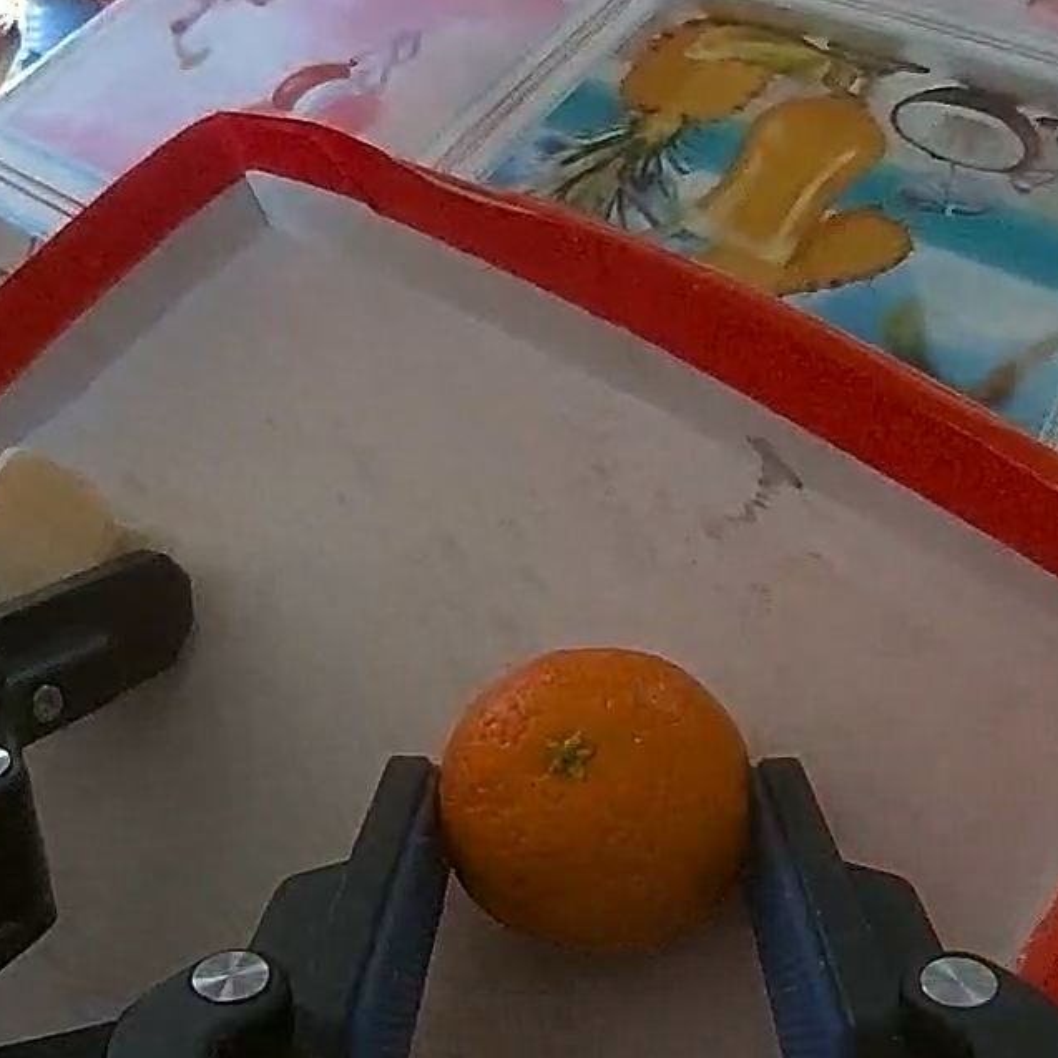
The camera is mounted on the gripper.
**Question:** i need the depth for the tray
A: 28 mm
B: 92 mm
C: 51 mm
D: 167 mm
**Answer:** D

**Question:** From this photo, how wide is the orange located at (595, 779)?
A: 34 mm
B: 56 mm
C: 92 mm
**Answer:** A

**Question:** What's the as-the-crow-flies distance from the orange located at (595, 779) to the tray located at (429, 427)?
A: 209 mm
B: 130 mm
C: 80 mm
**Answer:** C

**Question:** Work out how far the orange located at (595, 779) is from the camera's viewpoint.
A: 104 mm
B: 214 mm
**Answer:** A

